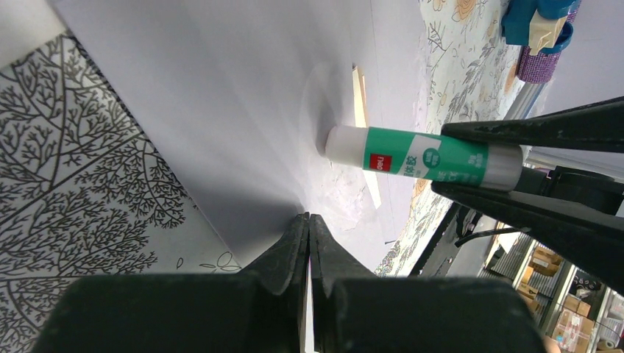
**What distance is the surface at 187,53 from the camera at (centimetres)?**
Approximately 8.7 cm.

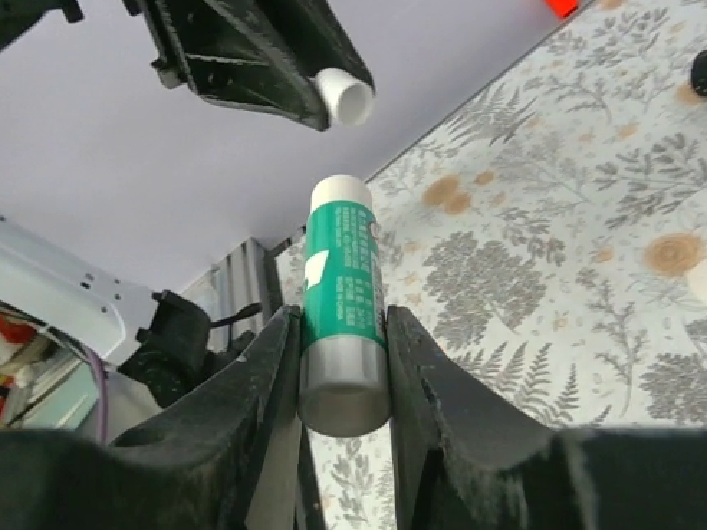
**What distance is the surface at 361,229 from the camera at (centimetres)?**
Approximately 15.8 cm.

